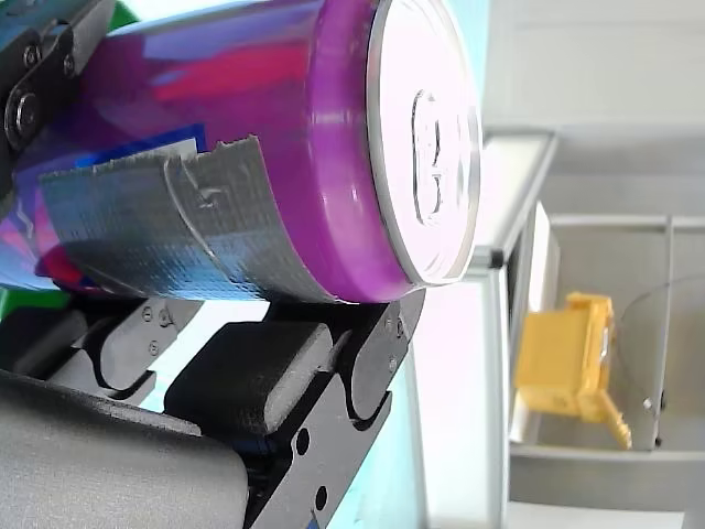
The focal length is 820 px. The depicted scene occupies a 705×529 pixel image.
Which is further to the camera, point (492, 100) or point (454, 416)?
point (492, 100)

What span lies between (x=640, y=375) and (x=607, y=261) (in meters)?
0.274

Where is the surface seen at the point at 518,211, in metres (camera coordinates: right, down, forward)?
(0.351, -0.041, 1.415)

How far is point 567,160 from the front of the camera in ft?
5.932

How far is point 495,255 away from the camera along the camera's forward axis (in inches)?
51.47

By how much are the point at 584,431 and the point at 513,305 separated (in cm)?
34.2

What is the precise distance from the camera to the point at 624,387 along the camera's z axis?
149.9 centimetres

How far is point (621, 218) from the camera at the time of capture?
1.606 m

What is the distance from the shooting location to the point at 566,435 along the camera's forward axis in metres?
1.525

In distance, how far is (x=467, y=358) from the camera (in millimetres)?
1317

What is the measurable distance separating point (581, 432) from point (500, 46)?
0.903 metres

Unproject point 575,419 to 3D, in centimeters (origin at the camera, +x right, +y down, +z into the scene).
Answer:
(51.7, 38.1, 152.8)

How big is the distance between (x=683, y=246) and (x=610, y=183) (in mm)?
275

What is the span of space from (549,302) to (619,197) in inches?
13.35

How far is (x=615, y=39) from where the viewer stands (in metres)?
1.694

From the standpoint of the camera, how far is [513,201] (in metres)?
1.447

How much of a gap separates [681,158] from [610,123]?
0.221m

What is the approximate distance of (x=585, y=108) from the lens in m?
1.684

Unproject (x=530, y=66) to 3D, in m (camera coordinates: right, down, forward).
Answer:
(0.477, -0.384, 1.761)
